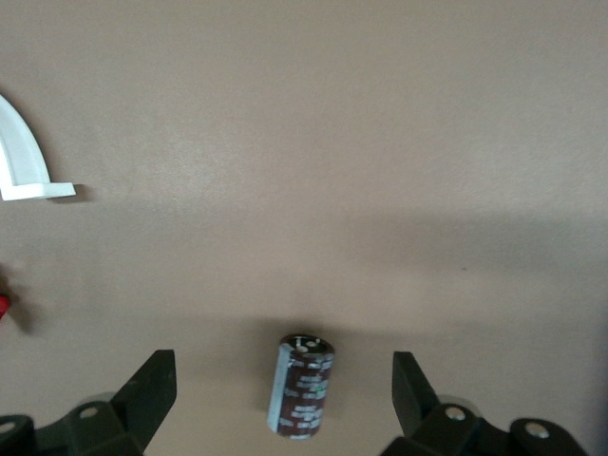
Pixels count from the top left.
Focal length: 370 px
please estimate depth for the capacitor at 304,384 Answer: 18.6 centimetres.
please estimate depth for the point at 447,325 Answer: 20.7 centimetres.
please estimate depth for the point at 335,169 Answer: 20.4 centimetres.
please estimate depth for the point at 44,362 Answer: 22.8 centimetres.
please estimate depth for the point at 126,22 Answer: 20.6 centimetres.
please estimate depth for the point at 559,294 Answer: 20.0 centimetres.
How far does the point at 232,237 lie from the point of view of this shot? Answer: 21.2 centimetres.
